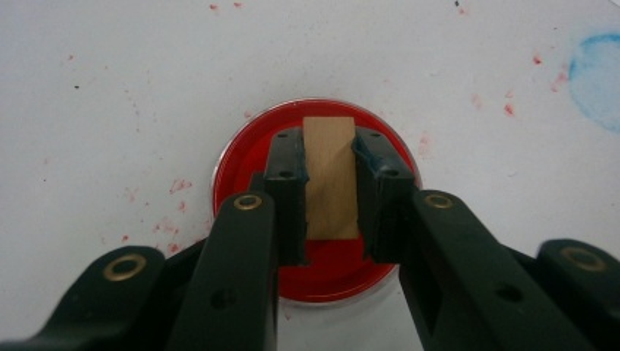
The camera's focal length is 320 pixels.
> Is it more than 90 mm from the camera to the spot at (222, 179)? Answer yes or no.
Yes
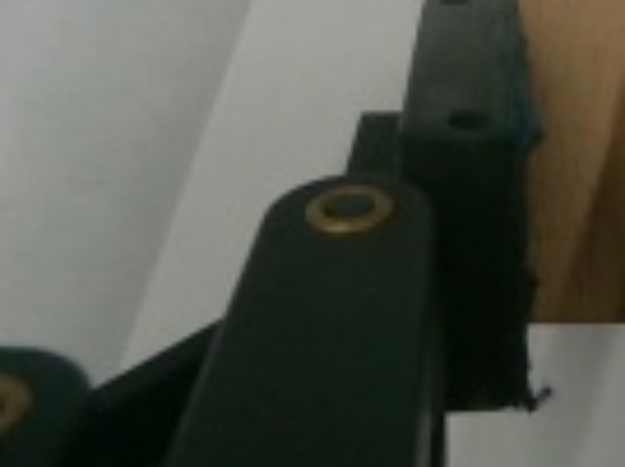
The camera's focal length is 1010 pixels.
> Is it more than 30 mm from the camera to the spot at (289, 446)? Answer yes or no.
Yes
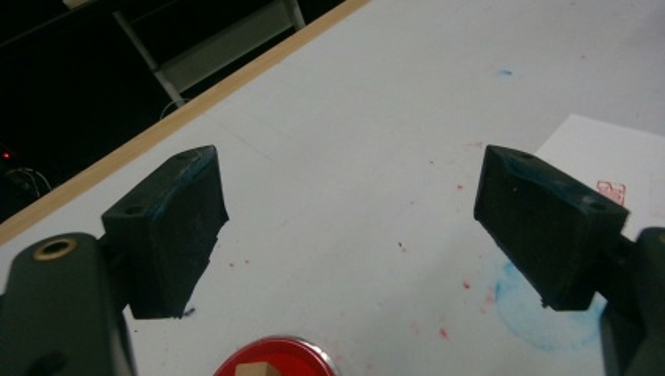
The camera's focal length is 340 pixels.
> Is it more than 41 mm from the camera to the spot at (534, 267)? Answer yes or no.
Yes
